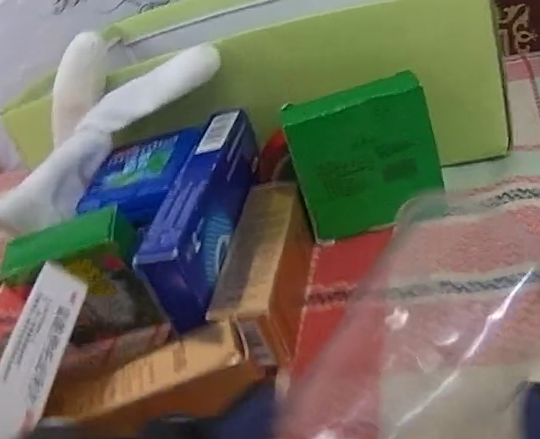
Query: Checking: how far is the surface at [472, 94] from my camera right now? Report lengths in inches.
Result: 9.6 inches.
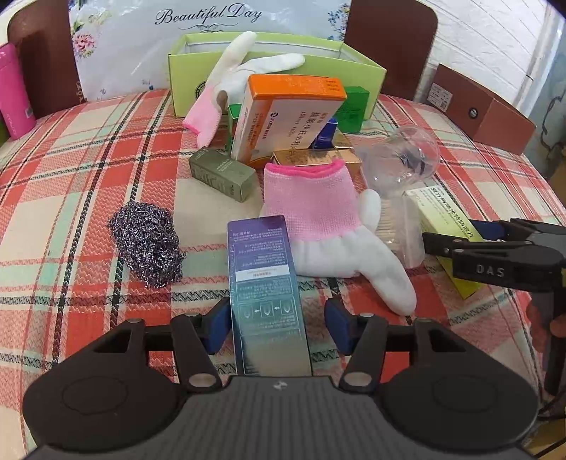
Query: Checking: how far is the pink-cuffed glove near [318, 219] from my camera right now? Report lengths in inches.
Result: 7.0 inches.
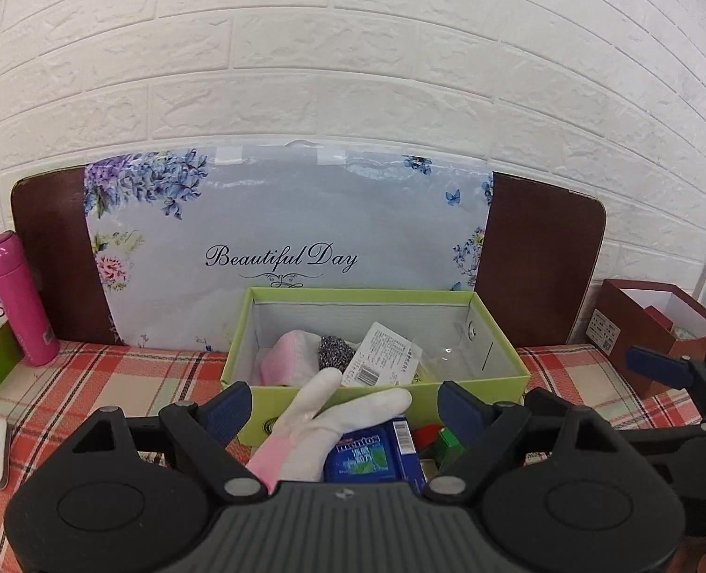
Query: Checking: how far is the surface at [495, 426] from my camera right now? Report lengths in inches.
Result: 3.3 inches.
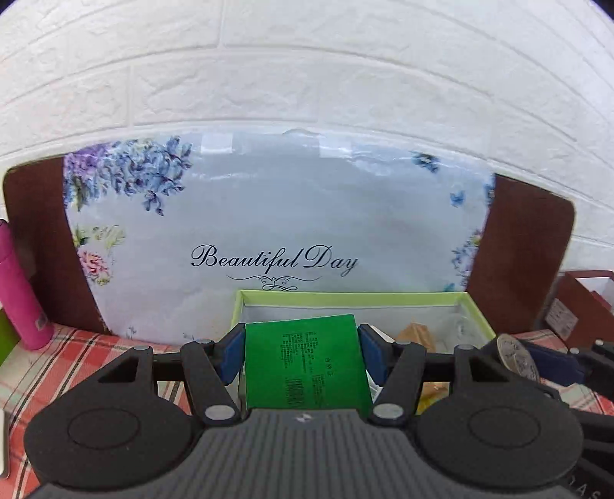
Query: Checking: how far is the green carton near [303, 363] from my camera right now? Report lengths in inches.
Result: 4.8 inches.
